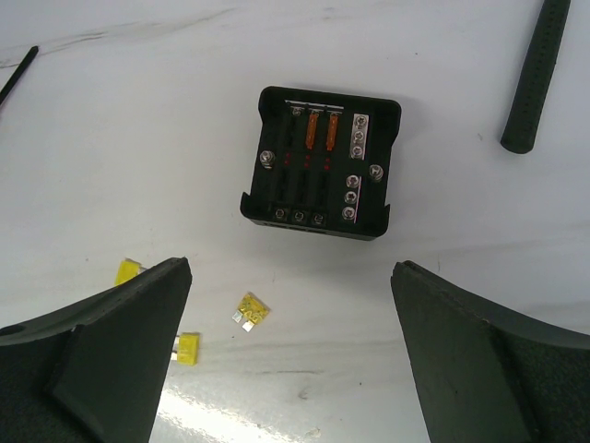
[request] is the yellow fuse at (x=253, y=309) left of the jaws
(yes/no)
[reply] Yes
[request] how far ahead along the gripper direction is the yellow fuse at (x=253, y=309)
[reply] About 1.1in.
